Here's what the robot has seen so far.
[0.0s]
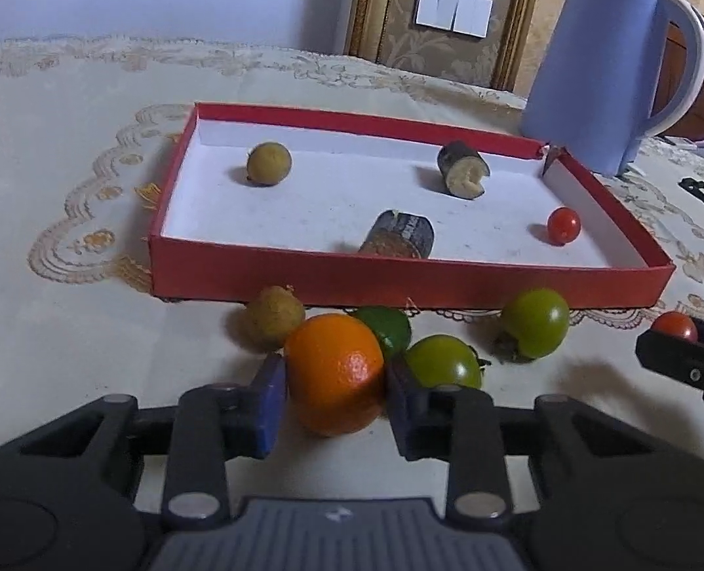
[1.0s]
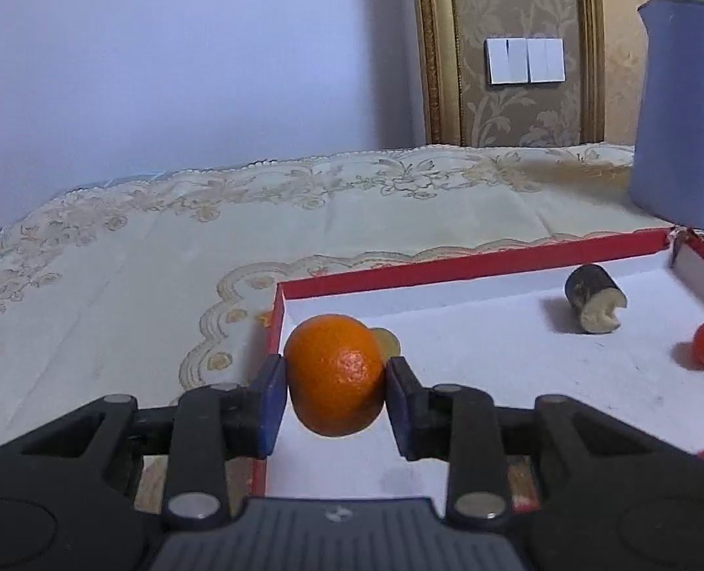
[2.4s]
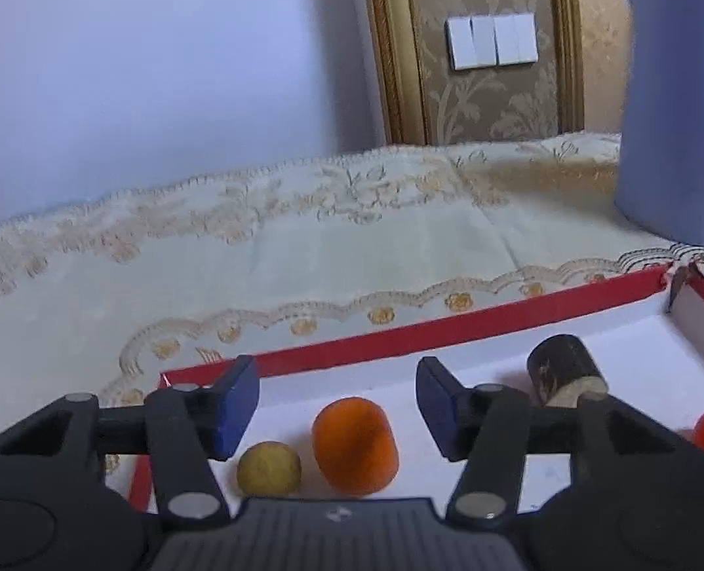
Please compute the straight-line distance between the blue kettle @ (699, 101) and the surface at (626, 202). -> Around 124mm
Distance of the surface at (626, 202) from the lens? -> Around 389mm
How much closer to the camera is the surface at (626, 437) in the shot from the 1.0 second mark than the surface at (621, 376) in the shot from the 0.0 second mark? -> 156mm
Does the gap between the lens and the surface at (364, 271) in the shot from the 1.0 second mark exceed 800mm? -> No
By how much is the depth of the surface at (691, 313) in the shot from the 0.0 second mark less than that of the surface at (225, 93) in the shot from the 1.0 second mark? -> 593mm
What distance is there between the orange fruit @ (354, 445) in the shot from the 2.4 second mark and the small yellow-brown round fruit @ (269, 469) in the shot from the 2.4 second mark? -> Around 49mm
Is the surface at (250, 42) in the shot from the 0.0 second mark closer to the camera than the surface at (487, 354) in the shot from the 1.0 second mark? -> No
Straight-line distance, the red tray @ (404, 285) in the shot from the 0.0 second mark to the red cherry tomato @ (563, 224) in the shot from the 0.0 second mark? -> Around 164mm
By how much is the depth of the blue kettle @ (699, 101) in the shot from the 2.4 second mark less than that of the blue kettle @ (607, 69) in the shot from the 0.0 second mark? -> 162mm
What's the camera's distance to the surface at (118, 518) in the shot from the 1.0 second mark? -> Around 57mm
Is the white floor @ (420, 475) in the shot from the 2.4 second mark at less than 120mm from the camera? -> No
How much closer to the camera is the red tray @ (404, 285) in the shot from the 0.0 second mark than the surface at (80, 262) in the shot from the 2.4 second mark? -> 225mm
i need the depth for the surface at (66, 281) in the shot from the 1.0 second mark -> Around 437mm
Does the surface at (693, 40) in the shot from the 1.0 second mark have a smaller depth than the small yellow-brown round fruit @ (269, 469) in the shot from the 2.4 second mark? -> No
